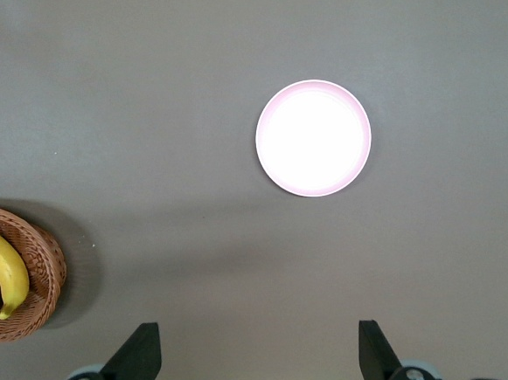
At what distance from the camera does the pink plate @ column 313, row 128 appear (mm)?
589 mm or so.
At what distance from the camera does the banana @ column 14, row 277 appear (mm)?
577 mm or so.
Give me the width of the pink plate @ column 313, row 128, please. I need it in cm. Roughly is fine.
About 19 cm, judging by the image.
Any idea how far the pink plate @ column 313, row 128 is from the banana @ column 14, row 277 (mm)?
Straight line: 576 mm.
